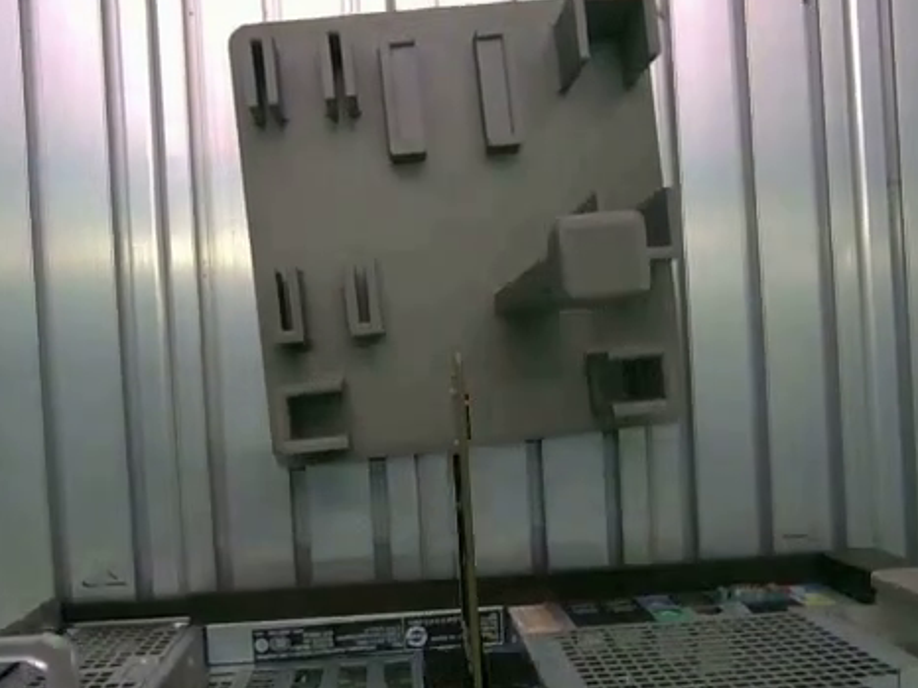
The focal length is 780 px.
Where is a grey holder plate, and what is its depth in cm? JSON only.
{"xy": [454, 170], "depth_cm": 38.4}
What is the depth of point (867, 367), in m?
0.406
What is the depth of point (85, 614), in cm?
37.9
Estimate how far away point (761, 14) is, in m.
0.402
